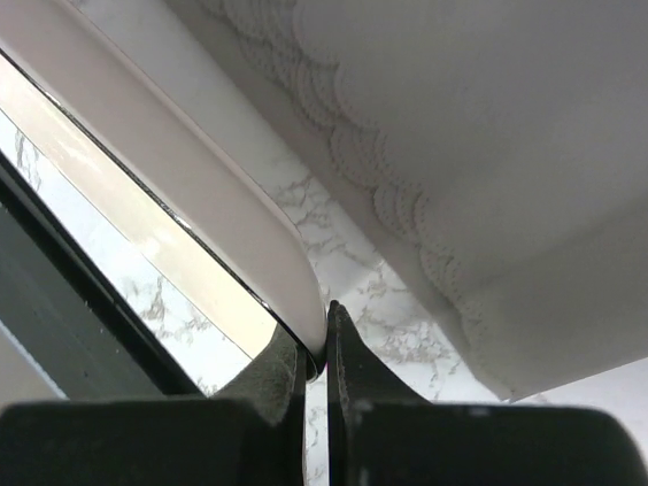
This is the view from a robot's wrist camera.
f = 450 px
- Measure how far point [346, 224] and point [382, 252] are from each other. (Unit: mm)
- 24 mm
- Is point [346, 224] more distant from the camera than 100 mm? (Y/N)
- Y
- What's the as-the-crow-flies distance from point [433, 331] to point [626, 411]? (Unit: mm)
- 98 mm
